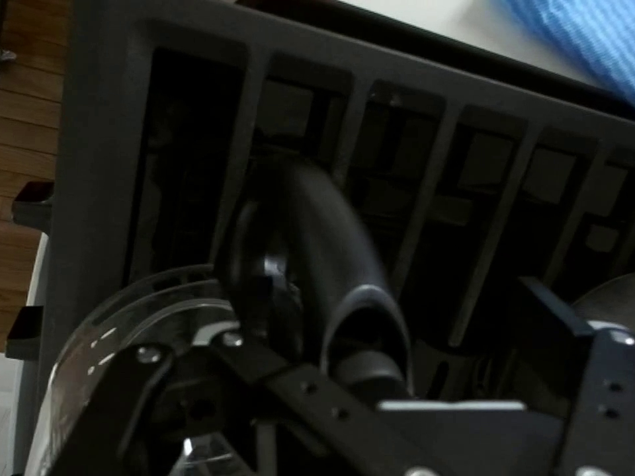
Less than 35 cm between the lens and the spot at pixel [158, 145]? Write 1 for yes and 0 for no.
1
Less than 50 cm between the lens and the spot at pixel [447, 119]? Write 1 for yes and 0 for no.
1
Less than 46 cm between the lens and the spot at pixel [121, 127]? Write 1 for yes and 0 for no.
1
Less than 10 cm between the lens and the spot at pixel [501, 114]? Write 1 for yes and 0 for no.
0
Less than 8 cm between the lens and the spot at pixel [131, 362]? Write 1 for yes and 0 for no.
0
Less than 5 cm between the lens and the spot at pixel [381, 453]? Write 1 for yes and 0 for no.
0
